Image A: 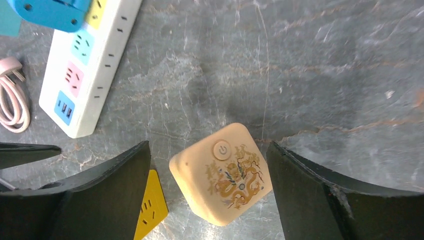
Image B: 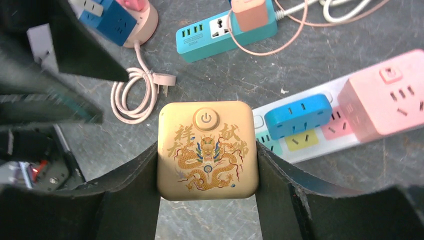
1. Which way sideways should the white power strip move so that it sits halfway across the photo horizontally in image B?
left
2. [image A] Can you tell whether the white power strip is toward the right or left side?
left
